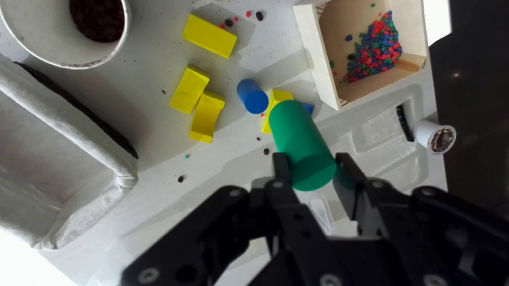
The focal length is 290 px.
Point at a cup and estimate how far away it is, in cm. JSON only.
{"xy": [48, 28], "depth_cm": 26.3}
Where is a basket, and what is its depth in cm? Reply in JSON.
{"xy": [68, 119], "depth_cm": 28.6}
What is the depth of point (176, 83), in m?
0.371
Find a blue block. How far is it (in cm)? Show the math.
Location: (253, 96)
Edge pixels: (243, 104), (261, 89)
Span in the image = √((261 - 243)² + (104 - 89)²) = 23 px
Real span ≈ 2.7 cm
Depth = focal length · real span / span in the image = 290 · 2.7 / 23 = 34.0 cm
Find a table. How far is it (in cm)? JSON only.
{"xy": [234, 155], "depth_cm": 42.9}
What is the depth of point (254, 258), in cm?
52.3
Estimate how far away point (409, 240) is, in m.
0.087
